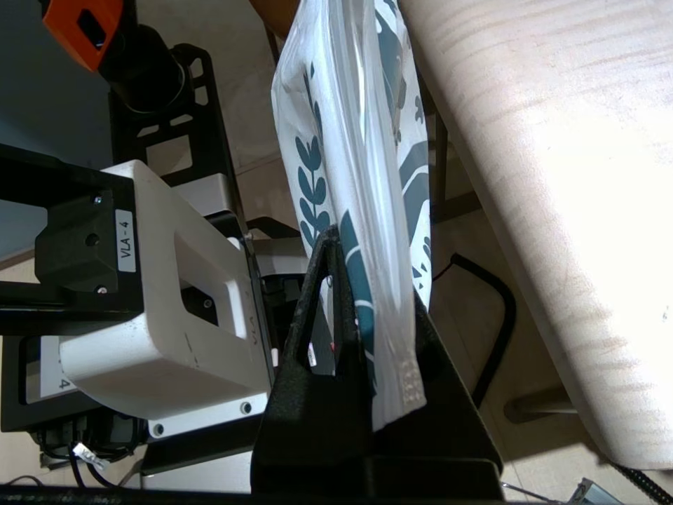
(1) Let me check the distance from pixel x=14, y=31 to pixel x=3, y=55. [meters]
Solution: roughly 0.057 meters
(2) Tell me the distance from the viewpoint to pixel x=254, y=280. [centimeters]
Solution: Close to 52.8 centimeters.
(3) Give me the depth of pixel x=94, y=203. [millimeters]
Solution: Maybe 270 millimeters.
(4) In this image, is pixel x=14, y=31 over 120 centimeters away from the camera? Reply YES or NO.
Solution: NO
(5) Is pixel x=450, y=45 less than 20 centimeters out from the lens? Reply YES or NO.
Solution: NO
